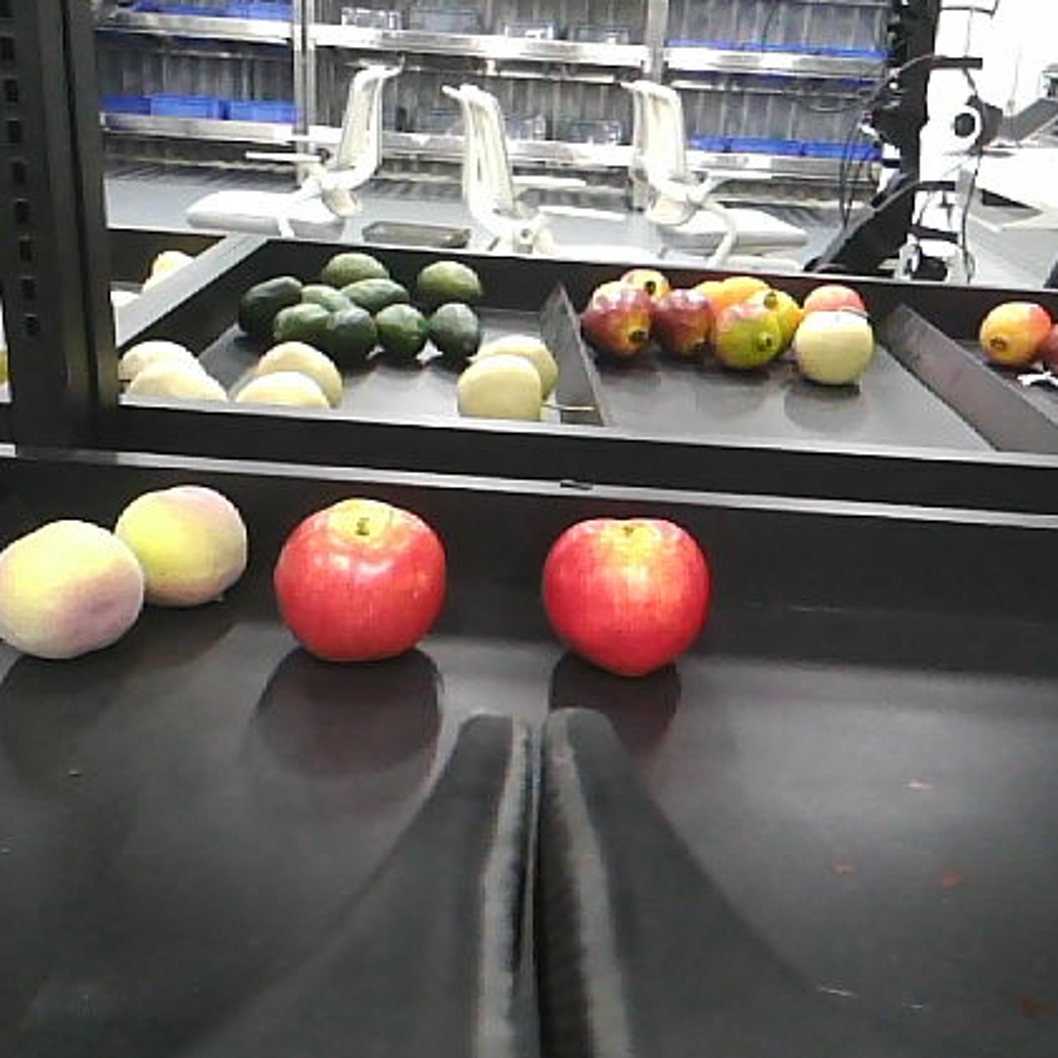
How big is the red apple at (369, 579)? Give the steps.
Real span ≈ 9.5 cm
Edge pixels: (275, 579), (443, 579)
Span in pixels = 443 - 275 = 168 px
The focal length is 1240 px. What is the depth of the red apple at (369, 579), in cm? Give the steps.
Distance from the camera = focal length × real span / span in pixels = 1240 × 9.5 / 168 = 70.1 cm
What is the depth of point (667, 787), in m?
0.630
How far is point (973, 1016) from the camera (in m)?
0.492
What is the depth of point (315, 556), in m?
0.697
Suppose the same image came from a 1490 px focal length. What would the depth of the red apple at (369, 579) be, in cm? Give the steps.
Distance from the camera = focal length × real span / span in pixels = 1490 × 9.5 / 168 = 84.3 cm
